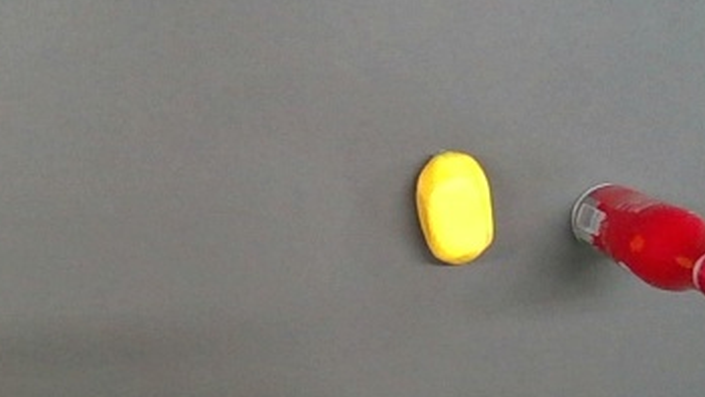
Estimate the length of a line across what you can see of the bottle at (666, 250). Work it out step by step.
Physical size: about 5.0 cm
Endpoints: (653, 285), (682, 210)
Size in the image = sqrt((682 - 653)^2 + (285 - 210)^2) = 80 px
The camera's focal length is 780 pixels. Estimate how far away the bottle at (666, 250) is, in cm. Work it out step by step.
Depth = focal length * physical size / size in the image = 780 * 5.0 / 80 = 48.8 cm
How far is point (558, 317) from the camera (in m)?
0.598
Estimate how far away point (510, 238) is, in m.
0.586
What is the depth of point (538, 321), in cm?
59.9
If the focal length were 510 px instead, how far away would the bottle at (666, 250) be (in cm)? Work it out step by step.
Depth = focal length * physical size / size in the image = 510 * 5.0 / 80 = 31.9 cm
